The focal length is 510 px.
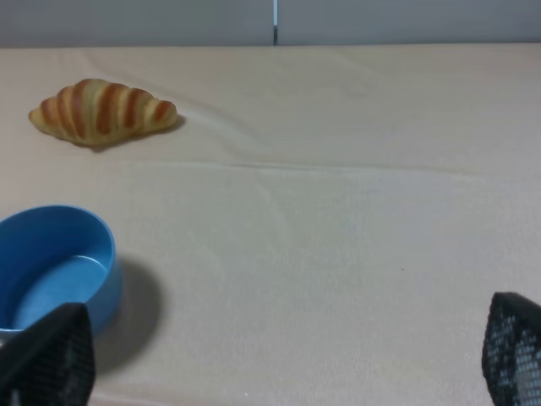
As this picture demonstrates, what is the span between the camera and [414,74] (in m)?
0.636

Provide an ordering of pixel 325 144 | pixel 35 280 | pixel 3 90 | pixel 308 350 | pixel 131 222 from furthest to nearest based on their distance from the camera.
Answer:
pixel 3 90 → pixel 325 144 → pixel 131 222 → pixel 35 280 → pixel 308 350

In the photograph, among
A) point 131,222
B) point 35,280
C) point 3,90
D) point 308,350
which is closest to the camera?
point 308,350

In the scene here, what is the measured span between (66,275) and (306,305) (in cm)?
20.6

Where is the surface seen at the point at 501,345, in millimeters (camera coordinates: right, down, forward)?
(44, 28, 101)

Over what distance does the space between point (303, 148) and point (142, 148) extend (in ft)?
0.565

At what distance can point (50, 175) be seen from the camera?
1.733ft

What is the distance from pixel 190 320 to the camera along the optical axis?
419 millimetres

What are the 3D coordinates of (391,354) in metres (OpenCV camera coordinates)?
(0.092, 0.116, 0.398)

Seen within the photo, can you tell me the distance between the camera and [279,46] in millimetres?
680

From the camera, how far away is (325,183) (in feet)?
1.703

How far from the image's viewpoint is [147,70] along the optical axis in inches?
25.49

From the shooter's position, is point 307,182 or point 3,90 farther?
point 3,90

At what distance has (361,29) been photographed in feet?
2.218

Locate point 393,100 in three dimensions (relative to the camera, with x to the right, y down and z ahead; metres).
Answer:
(0.141, -0.120, 0.605)

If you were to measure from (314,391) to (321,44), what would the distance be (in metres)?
0.469

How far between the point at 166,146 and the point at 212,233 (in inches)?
5.17

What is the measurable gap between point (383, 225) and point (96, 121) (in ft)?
1.012

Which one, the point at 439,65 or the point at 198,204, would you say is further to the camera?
the point at 439,65

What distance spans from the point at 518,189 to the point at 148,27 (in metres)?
0.487

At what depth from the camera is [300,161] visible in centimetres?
53.9

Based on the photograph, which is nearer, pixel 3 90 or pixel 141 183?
pixel 141 183

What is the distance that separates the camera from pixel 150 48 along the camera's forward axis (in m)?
0.679
